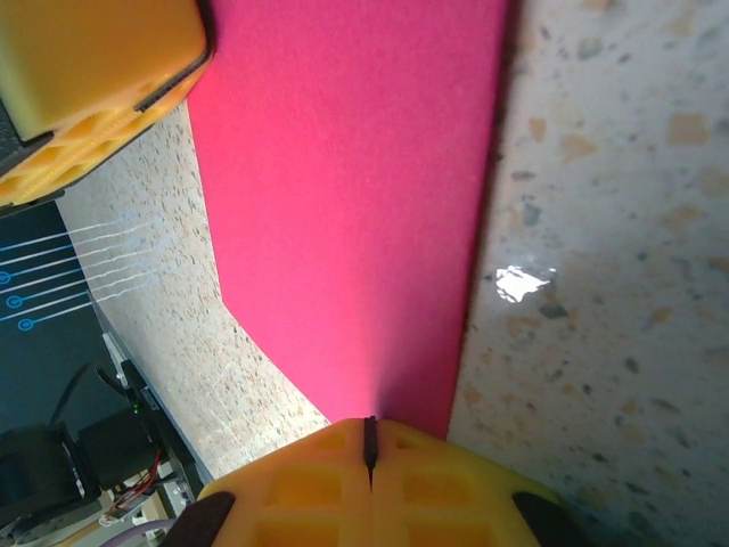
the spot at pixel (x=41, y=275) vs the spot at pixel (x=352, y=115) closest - the spot at pixel (x=352, y=115)
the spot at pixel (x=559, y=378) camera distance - 2.2 inches
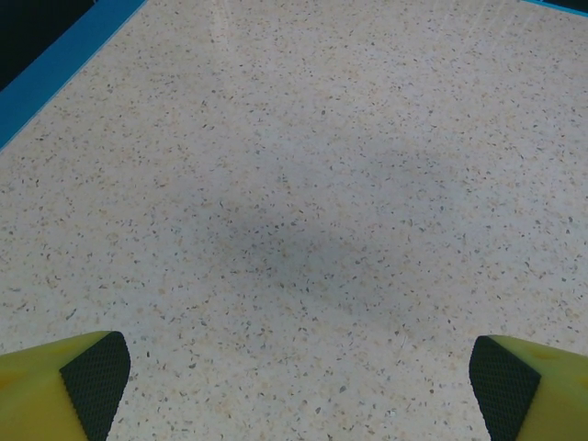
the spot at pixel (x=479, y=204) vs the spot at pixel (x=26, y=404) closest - the spot at pixel (x=26, y=404)
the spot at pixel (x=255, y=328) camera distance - 9.0 inches
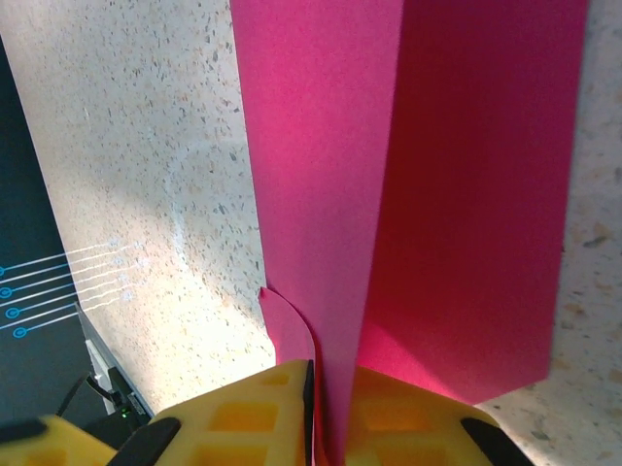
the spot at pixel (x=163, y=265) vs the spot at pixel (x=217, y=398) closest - the spot at pixel (x=217, y=398)
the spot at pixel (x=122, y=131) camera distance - 9.0 inches
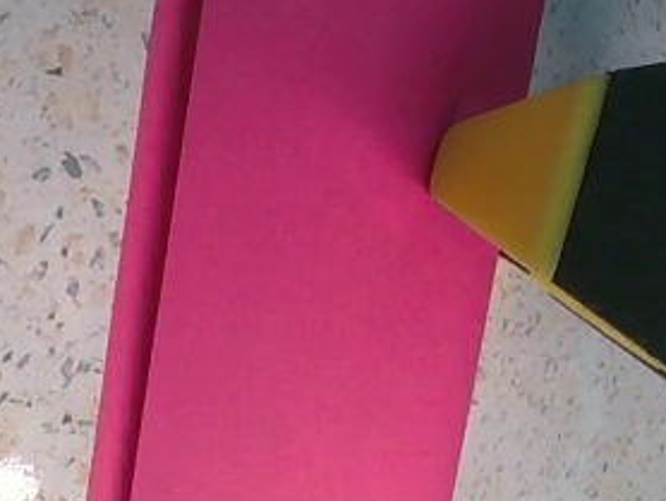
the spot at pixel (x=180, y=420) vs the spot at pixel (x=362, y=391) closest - the spot at pixel (x=180, y=420)
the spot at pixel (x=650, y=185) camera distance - 6.1 inches
